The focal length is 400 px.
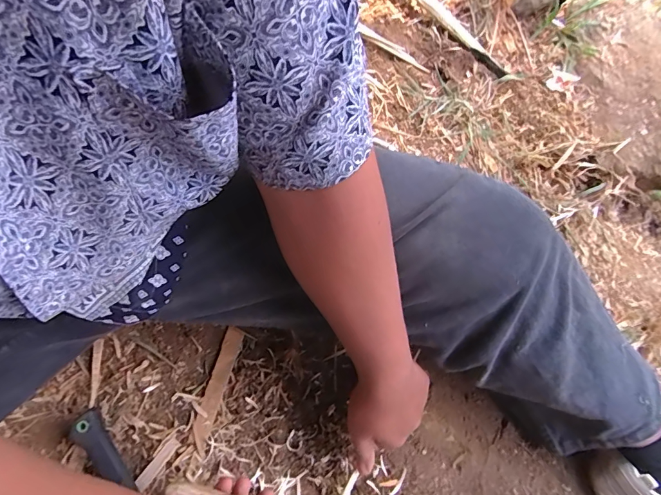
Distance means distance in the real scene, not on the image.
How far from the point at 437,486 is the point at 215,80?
1.721 ft

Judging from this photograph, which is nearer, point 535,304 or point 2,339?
point 2,339

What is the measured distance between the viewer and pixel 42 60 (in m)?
0.179

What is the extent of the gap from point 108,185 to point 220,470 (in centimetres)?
37.3

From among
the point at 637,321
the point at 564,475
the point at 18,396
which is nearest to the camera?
the point at 18,396

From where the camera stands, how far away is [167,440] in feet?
1.534

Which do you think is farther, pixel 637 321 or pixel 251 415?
pixel 637 321

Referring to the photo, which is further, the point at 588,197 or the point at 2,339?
the point at 588,197

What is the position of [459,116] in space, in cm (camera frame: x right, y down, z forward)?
(21.4, -21.7, 66.0)

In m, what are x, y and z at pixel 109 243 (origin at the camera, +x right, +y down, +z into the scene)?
(-0.147, -0.002, 0.271)

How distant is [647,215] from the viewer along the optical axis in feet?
2.591

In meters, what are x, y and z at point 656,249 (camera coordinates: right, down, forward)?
(0.647, 0.005, 0.778)

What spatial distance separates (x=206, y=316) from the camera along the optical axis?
38.0 centimetres

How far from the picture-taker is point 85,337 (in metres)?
0.382

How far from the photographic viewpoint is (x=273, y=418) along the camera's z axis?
48.7 cm

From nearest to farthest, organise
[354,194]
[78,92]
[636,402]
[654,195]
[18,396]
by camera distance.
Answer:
[78,92], [354,194], [18,396], [636,402], [654,195]

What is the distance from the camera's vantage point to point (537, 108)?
0.693 m

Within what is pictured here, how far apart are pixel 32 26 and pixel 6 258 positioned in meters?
0.124

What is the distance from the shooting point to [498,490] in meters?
0.526

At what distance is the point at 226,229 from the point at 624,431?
0.508 m

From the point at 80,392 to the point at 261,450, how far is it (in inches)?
8.92

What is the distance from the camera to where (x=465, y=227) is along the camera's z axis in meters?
0.344

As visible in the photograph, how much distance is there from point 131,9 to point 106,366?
1.470 ft
